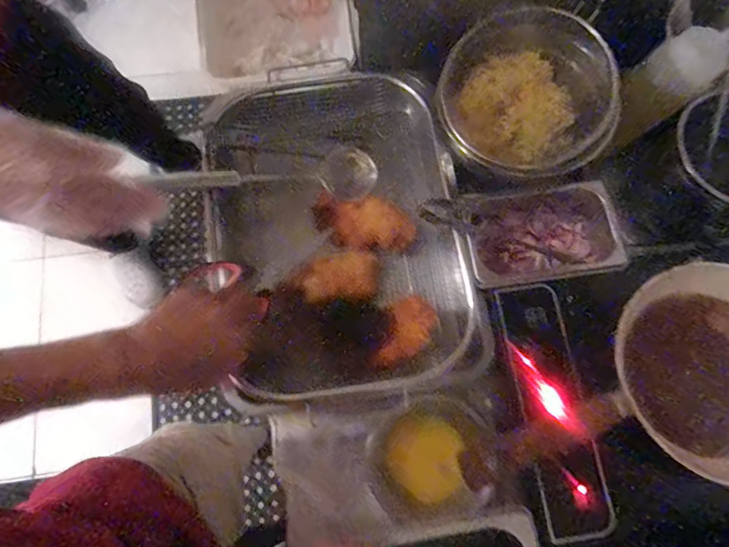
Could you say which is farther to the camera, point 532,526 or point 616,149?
point 616,149

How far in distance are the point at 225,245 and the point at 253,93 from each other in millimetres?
187

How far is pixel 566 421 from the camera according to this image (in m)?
0.469

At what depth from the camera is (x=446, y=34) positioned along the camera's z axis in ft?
1.850

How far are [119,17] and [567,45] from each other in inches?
68.33

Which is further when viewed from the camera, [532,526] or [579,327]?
[579,327]

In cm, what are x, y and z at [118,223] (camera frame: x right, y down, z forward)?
(-25.8, -5.2, 50.7)

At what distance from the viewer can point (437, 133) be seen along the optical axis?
0.567 meters

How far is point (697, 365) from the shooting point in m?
0.480

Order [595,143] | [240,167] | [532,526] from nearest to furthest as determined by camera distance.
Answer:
[532,526]
[595,143]
[240,167]

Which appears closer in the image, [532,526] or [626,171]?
[532,526]

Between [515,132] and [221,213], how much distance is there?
36.1 centimetres

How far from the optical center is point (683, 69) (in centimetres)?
49.0

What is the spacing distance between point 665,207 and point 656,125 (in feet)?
0.295

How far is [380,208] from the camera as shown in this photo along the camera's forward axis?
57.5 centimetres

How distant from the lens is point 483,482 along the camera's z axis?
1.532 ft

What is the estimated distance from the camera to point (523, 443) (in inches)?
18.55

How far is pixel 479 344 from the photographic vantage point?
509 mm

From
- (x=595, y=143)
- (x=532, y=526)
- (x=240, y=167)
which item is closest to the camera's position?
(x=532, y=526)

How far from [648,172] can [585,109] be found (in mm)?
102

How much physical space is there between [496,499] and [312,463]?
0.616 feet

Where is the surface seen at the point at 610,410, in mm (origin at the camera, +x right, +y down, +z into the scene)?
(231, 129, 455)

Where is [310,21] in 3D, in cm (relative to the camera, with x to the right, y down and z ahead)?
(-7.6, -35.4, 68.0)
